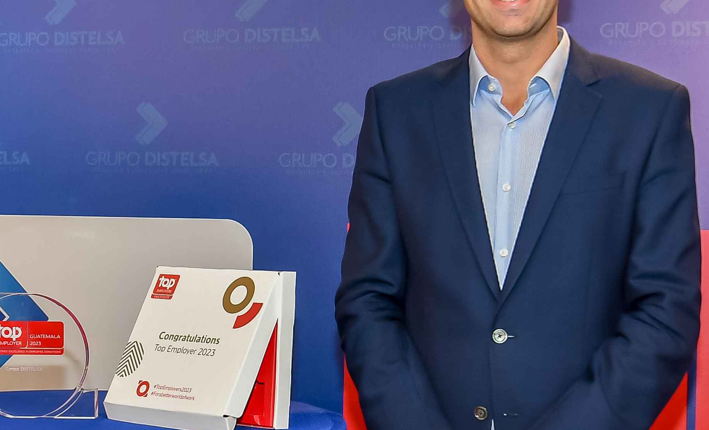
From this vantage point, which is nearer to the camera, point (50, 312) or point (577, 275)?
point (577, 275)

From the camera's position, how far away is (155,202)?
9.05 ft

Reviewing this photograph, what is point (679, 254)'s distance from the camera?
1576mm

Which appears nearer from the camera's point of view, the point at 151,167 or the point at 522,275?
the point at 522,275

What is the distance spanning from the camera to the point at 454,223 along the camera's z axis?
5.37ft

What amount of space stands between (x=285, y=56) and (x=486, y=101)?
3.47 feet

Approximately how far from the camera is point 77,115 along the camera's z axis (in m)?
2.82

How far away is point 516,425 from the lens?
1.57 m

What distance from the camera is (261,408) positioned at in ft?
4.90

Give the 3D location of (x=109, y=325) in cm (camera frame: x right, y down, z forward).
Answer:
(-67, 30, 275)

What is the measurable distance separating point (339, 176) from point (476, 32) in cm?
95

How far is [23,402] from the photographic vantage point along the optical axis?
167 centimetres

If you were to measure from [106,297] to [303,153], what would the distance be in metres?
0.67

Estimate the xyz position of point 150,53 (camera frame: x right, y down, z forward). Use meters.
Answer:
(-0.56, -0.44, 2.77)

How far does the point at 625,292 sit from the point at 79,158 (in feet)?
5.63

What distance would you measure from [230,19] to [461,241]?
4.39 ft

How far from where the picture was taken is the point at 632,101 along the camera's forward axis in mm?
1647

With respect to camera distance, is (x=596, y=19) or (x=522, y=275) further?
(x=596, y=19)

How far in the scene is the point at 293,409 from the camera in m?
1.68

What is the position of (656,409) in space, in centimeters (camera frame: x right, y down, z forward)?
(47, 30, 154)

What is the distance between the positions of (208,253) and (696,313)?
1.47m
